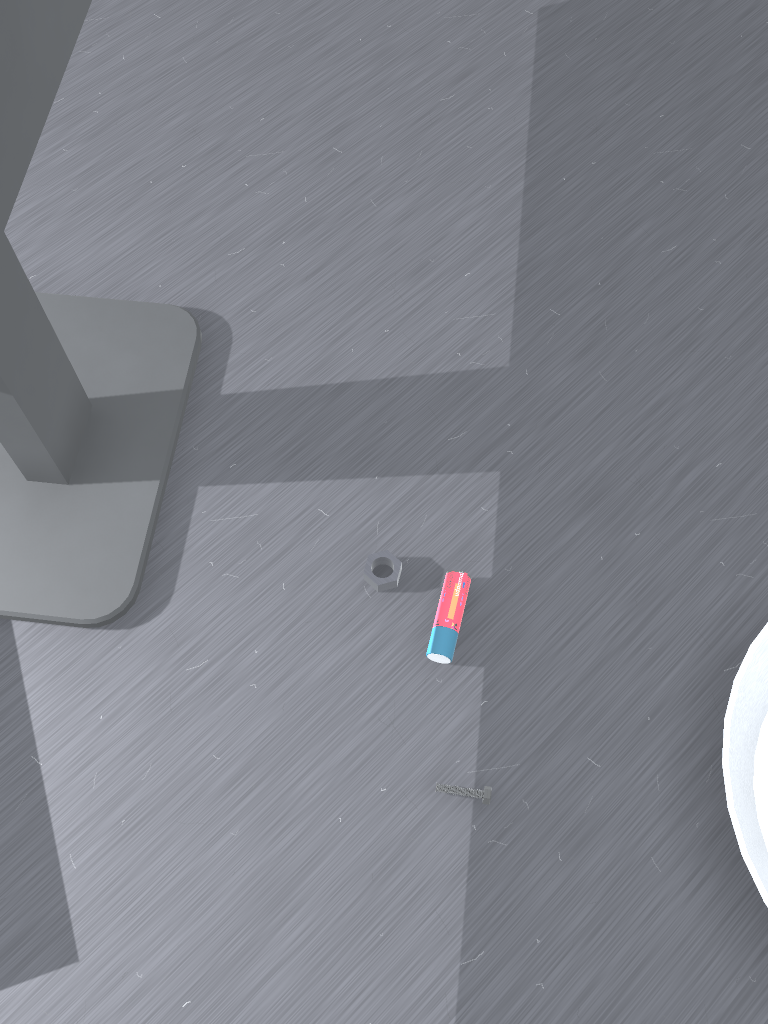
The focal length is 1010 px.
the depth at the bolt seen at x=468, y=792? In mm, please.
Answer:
508 mm.
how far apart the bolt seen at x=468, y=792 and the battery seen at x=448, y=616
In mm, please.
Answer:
92 mm.
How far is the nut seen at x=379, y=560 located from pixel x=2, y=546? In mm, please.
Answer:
214 mm.
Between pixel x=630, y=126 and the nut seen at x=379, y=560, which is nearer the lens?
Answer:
The nut seen at x=379, y=560.
